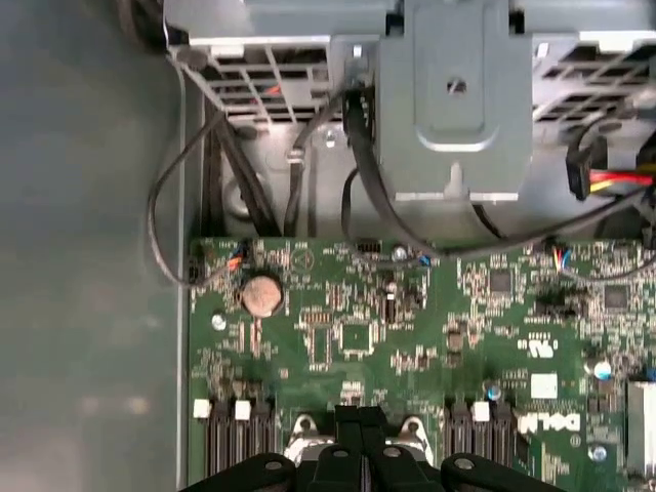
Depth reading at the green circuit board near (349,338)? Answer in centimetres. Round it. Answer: 21 cm
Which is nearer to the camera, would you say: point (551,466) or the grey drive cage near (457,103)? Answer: The grey drive cage near (457,103)
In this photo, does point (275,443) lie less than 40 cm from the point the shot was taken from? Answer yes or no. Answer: Yes
